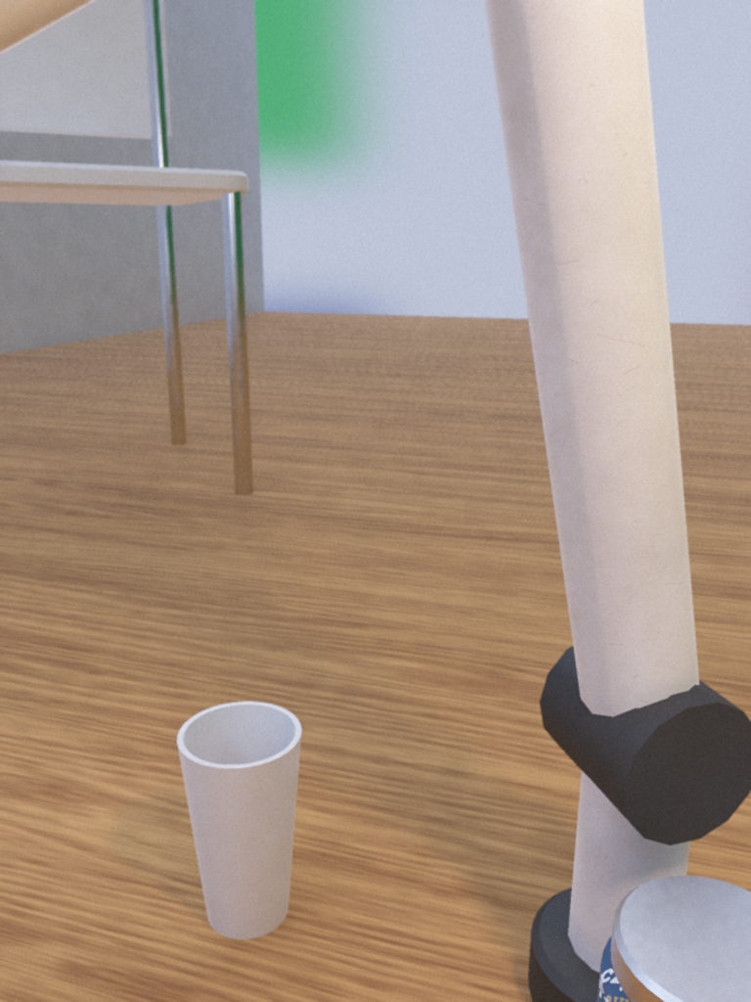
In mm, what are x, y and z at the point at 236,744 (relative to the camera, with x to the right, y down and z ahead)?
(-79, 138, 490)

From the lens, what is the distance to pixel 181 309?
410.8 centimetres

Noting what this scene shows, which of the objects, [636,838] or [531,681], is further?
[531,681]

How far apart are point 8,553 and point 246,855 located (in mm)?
727

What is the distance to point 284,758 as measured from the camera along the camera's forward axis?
0.44m

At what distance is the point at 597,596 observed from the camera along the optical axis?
345mm

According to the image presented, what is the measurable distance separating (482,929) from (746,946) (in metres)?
0.22

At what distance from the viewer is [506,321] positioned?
14.305 ft

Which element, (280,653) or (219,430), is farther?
(219,430)

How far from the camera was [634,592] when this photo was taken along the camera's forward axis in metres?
0.34

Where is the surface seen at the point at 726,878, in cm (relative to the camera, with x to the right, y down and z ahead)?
(20.9, 22.5, 51.5)

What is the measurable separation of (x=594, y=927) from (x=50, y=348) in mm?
3121

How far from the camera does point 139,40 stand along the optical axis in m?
1.43

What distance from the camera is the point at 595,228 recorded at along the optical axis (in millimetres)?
291

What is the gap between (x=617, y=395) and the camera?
1.021 feet

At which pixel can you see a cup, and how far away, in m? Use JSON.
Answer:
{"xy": [242, 811], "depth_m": 0.437}

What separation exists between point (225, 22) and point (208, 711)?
4.57m

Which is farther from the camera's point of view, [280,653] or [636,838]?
[280,653]
